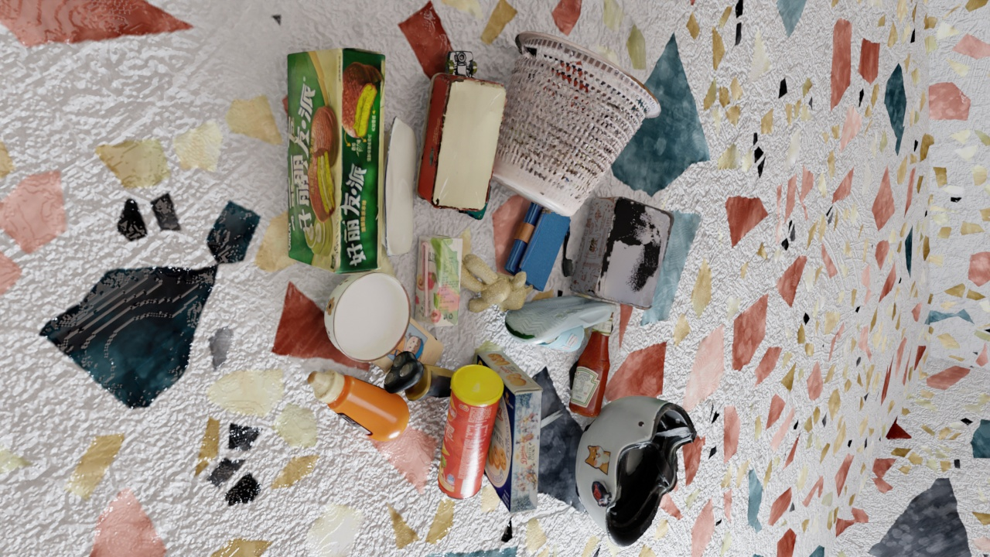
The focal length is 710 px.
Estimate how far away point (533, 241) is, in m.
1.104
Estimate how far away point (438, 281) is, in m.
0.955
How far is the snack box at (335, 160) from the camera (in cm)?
79.6
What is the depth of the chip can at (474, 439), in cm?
101.2
